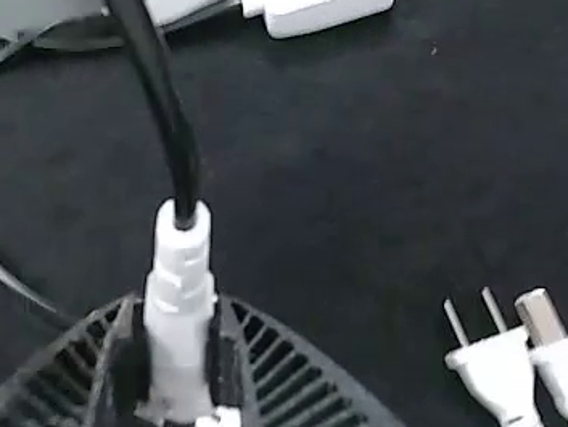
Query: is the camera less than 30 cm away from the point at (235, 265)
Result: yes
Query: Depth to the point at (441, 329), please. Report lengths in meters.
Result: It's roughly 0.234 m from the lens.
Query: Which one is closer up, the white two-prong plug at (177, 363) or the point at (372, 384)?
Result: The white two-prong plug at (177, 363), I think.
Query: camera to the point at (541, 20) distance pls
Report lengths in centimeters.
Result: The depth is 27.5 cm.
